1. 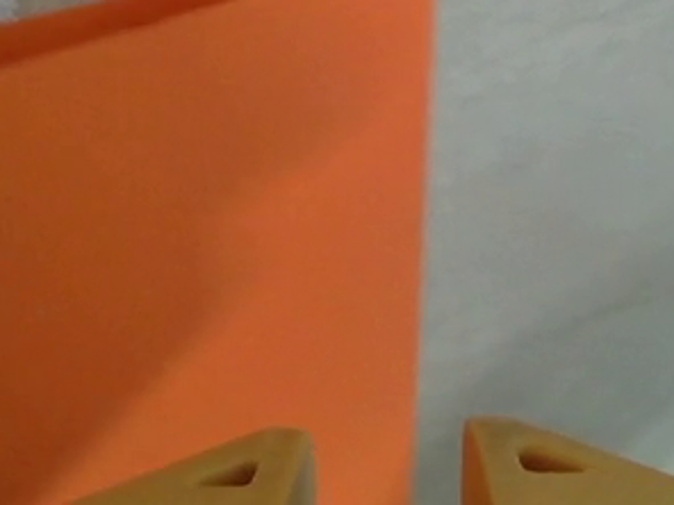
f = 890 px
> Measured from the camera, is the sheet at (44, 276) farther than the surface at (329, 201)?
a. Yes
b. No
b. No
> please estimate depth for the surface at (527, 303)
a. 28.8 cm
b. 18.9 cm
b. 18.9 cm
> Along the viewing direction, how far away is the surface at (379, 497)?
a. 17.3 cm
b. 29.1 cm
a. 17.3 cm
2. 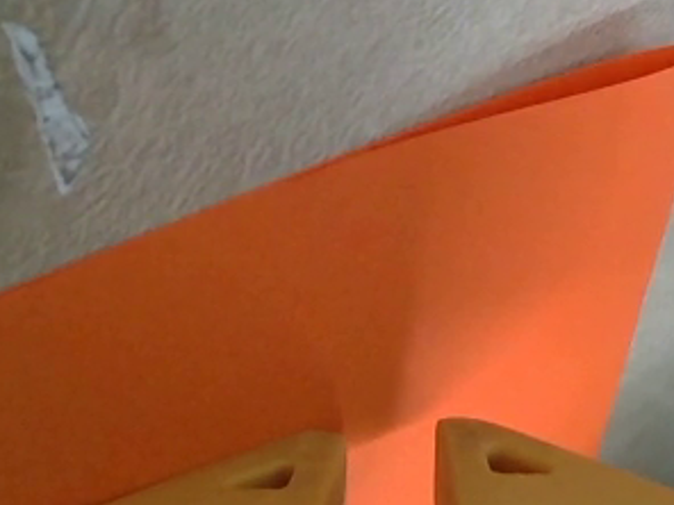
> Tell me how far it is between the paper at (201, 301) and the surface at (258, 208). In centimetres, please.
0.9 cm
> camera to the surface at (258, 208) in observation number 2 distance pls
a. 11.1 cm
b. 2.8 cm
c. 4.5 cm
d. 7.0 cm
d. 7.0 cm
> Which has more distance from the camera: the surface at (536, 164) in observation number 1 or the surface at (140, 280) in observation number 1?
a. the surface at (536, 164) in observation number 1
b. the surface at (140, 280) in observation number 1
a. the surface at (536, 164) in observation number 1
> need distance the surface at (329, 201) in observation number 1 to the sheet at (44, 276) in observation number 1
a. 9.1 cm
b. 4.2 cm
b. 4.2 cm
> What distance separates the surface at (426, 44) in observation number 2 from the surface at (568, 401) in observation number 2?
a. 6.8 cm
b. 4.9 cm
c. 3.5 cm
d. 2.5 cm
a. 6.8 cm
